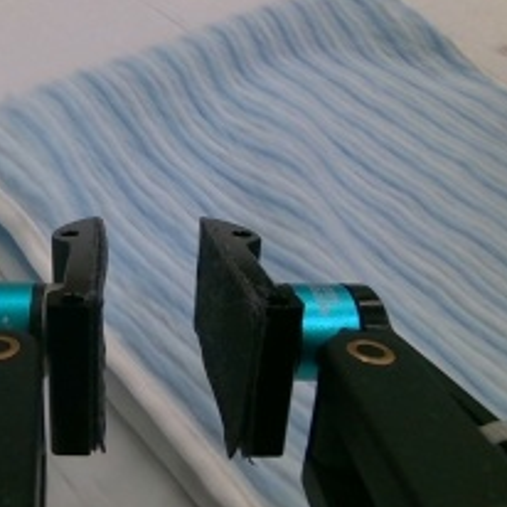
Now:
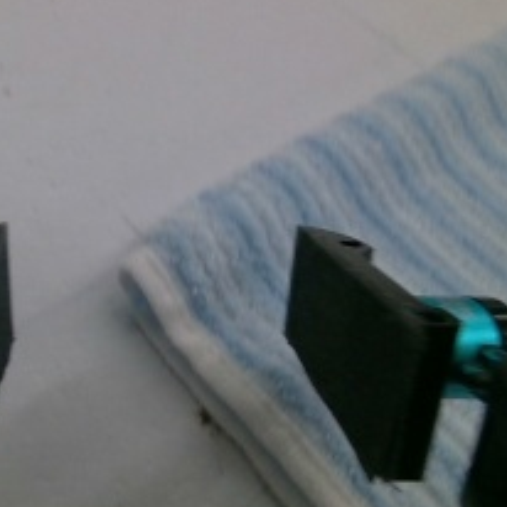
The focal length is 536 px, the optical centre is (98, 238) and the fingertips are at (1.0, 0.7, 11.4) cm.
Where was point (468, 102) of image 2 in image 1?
[213, 53]
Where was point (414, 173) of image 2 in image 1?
[163, 94]
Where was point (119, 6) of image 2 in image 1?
out of view
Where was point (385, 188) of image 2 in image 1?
[136, 100]
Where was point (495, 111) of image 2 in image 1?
[235, 61]
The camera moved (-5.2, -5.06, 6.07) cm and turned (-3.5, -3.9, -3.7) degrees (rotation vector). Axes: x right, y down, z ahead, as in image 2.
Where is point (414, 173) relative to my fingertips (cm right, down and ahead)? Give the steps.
In image 1: (163, 94)
Lens distortion: small
With the camera's turn undone = (163, 94) rotated by (3.5, 3.9, 3.7) degrees = (212, 62)
Disparity in x = 212 − 414 = -202 px
Pixels from centre = 212 − 98 = 114 px
Depth = (focal length × move right − pixels from centre × move ahead) ÷ disparity = (536 × (-5.2) − 114 × 6.07) ÷ (-202) = (-2787.2 − 691.98) ÷ (-202) = -3479.18 ÷ (-202) = 17.2 cm
Right of the camera = (x − centre x) × depth ÷ focal length = (414 − 98) × 17.2 ÷ 536 = 10.1 cm
Down from the camera = (y − centre y) × depth ÷ focal length = (173 − 238) × 17.2 ÷ 536 = -2.1 cm
From the fingertips = (right, down, depth) − fingertips = (10.1, -2.1, 17.2) − (1.0, 0.7, 11.4) = (9.1, -2.8, 5.8) cm
Between the fingers? no
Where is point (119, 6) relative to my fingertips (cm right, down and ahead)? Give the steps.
In image 1: out of view, so can't triangulate
Depth ≈ 20.3 cm
Right of the camera = (x − centre x) × depth ÷ focal length = (119 − 98) × 20.3 ÷ 536 = 0.8 cm
Down from the camera = (y − centre y) × depth ÷ focal length = (6 − 238) × 20.3 ÷ 536 = -8.8 cm
From the fingertips = (right, down, depth) − fingertips = (0.8, -8.8, 20.3) − (1.0, 0.7, 11.4) = (-0.2, -9.5, 8.9) cm
Between the fingers? no
